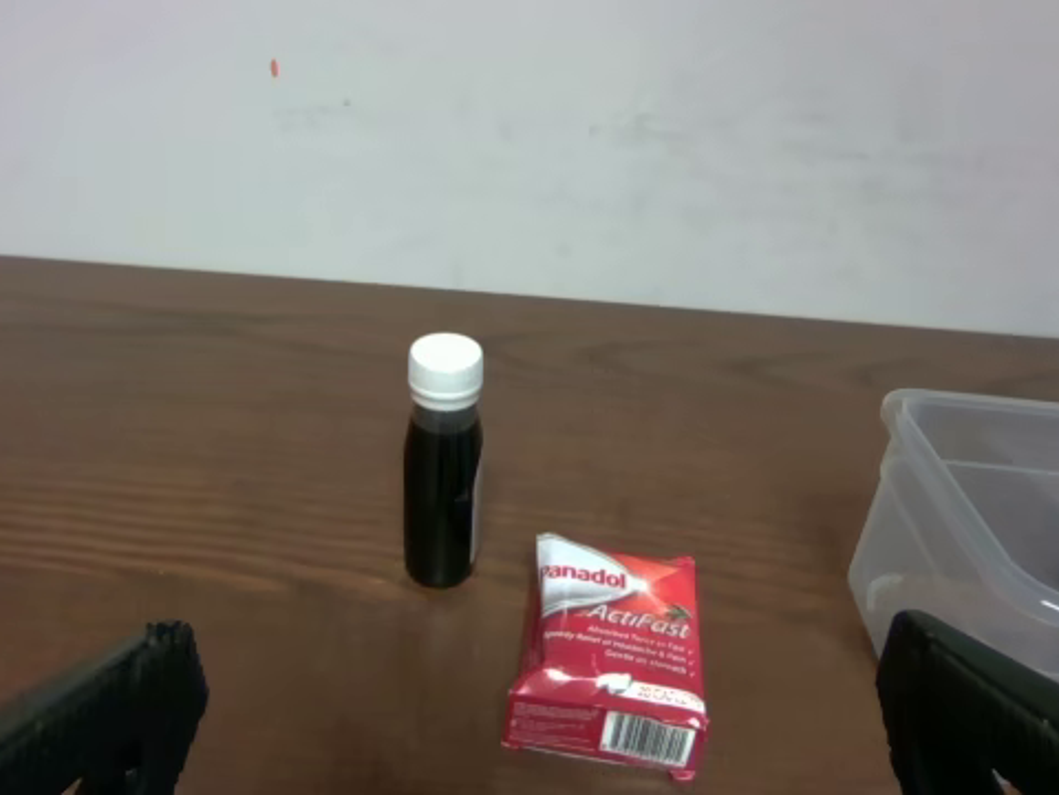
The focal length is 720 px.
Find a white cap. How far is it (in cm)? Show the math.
Position in the image: (446, 354)
Edges: (445, 334), (445, 409)
Size in pixels = 409 - 334 = 75 px
Actual size ≈ 3.0 cm
Distance from the camera = focal length · actual size / size in pixels = 720 · 3.0 / 75 = 28.8 cm
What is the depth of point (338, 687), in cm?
27.8
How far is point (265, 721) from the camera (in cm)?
26.4
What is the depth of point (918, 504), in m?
0.28
